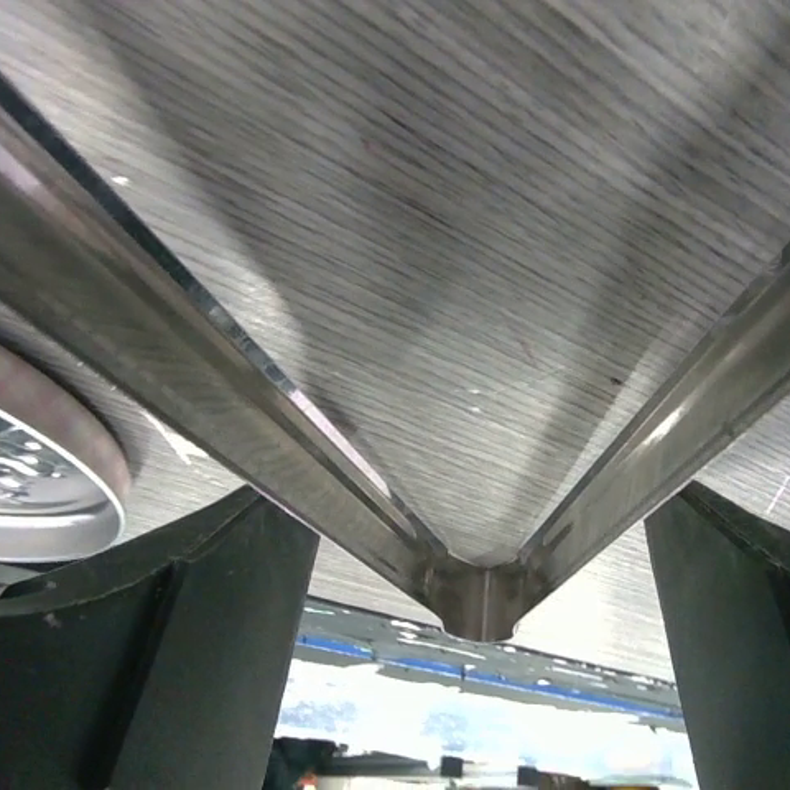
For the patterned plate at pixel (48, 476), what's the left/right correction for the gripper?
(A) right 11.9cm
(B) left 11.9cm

(B)

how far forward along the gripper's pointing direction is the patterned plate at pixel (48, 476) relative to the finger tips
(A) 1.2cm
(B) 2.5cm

(A)

